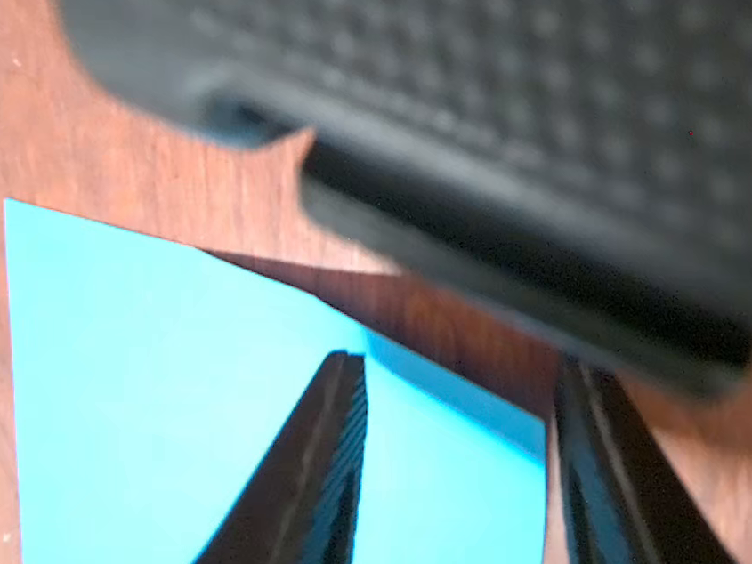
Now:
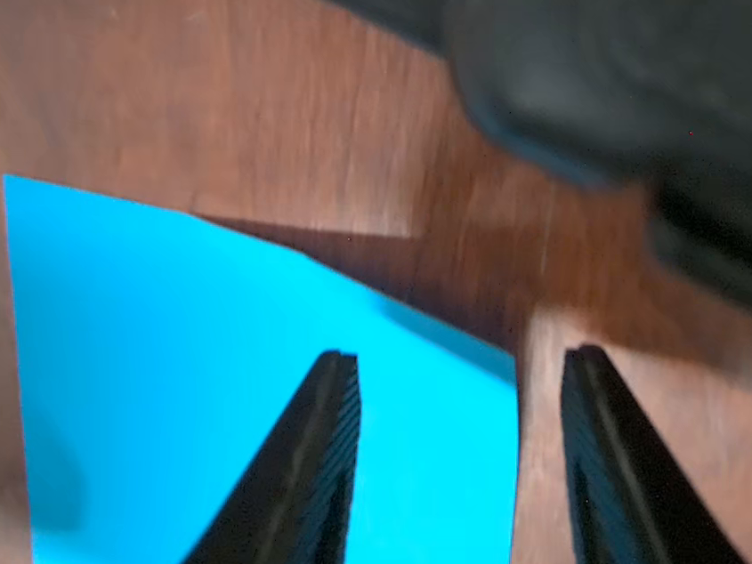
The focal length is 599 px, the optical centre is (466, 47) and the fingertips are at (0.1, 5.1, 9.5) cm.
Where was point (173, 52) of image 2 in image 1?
[71, 93]
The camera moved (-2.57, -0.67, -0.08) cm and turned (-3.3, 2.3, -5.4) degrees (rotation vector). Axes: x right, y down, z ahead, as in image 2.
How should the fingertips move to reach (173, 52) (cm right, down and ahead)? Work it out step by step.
In image 1: (71, 93)
Lens distortion: small
Corrected for the turn = (71, 93) rotated by (3.3, -2.3, 5.4) degrees = (35, 20)
Disparity in x = 35 − 173 = -138 px
Pixels from centre = 35 − 466 = -431 px
Depth = (focal length × move right − pixels from centre × move ahead) ÷ disparity = (599 × (-2.57) − (-431) × (-0.08)) ÷ (-138) = (-1539.43 − 34.48) ÷ (-138) = -1573.91 ÷ (-138) = 11.4 cm
Right of the camera = (x − centre x) × depth ÷ focal length = (173 − 466) × 11.4 ÷ 599 = -5.6 cm
Down from the camera = (y − centre y) × depth ÷ focal length = (52 − 47) × 11.4 ÷ 599 = 0.1 cm
From the fingertips = (right, down, depth) − fingertips = (-5.6, 0.1, 11.4) − (0.1, 5.1, 9.5) = (-5.7, -5.0, 1.9) cm
Between the fingers? no
